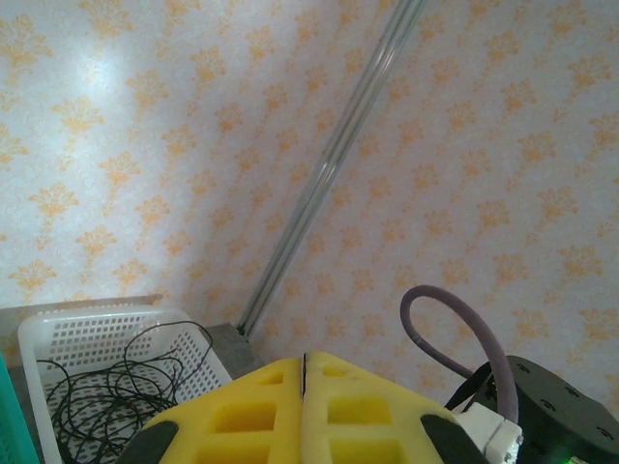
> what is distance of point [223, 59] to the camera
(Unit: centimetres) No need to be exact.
I'd estimate 56 cm.
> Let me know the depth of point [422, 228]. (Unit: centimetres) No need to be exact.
The camera is 72 cm from point [422, 228].
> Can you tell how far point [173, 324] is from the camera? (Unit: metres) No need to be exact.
Approximately 0.70 m.
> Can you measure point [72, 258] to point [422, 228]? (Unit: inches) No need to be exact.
Straight line: 23 in.
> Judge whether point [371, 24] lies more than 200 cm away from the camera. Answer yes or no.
No.
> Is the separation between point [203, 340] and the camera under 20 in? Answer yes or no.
No.
